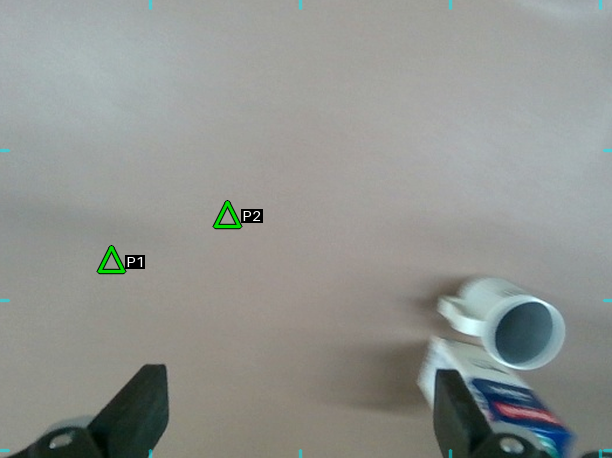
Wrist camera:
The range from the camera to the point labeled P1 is 55.4 centimetres.
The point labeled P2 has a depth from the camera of 54.6 centimetres.
